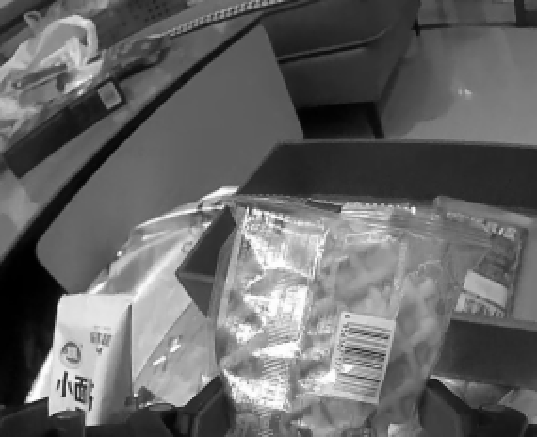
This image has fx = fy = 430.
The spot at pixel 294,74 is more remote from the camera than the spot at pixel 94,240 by 44 cm.
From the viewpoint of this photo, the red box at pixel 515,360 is 20 cm away.
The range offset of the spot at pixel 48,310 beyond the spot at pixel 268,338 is 31 cm.
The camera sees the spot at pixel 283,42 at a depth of 85 cm.
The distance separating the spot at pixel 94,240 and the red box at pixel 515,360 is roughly 42 cm.
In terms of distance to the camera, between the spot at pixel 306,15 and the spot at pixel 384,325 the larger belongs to the spot at pixel 306,15.
